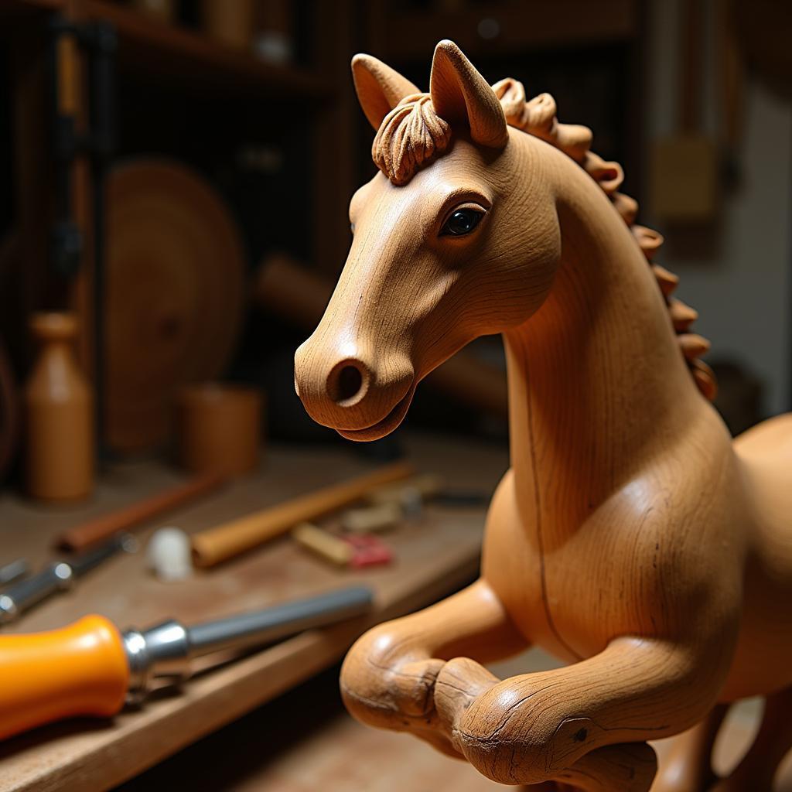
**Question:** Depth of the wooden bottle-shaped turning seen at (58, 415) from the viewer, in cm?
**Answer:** Looks like 125.2 centimeters.

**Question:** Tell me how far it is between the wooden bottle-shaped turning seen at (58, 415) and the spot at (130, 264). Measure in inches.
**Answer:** 10.2 inches

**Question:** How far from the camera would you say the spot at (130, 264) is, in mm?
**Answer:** About 1459 millimeters from the camera.

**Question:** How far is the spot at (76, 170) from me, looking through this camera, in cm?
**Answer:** Close to 126.8 centimeters.

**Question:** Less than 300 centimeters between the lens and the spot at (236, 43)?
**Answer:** yes

